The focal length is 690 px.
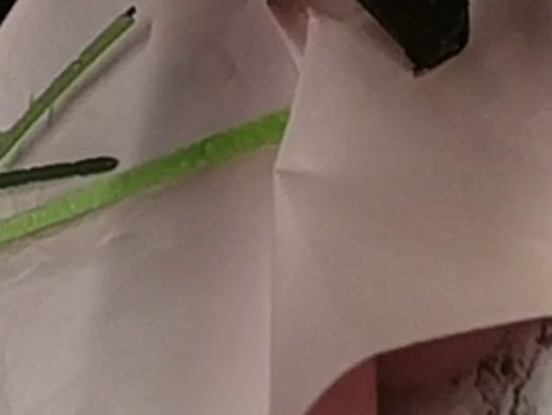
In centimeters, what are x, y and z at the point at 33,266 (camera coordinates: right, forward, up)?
(-8.1, 22.1, -1.8)

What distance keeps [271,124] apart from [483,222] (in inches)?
2.59

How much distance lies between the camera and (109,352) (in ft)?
0.615

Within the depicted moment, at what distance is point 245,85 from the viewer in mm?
192

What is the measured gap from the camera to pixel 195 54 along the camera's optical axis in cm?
20.9

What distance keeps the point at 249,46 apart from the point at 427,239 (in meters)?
0.086

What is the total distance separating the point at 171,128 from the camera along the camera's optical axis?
20.3cm

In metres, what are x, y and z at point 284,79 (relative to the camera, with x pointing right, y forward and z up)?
(0.002, 0.184, 0.034)

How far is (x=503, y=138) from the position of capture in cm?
14.1

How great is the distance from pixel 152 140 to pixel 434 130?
0.297 feet

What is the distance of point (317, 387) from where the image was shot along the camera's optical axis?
0.135 meters

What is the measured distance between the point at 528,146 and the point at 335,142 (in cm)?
4.5

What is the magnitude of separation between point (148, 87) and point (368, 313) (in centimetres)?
11.5

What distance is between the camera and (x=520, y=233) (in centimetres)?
13.4

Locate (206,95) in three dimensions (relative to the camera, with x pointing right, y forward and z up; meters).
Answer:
(-0.020, 0.200, 0.033)

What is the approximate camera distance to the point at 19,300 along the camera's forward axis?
0.722 feet

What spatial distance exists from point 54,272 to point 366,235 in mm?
112

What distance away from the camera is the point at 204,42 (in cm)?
20.9
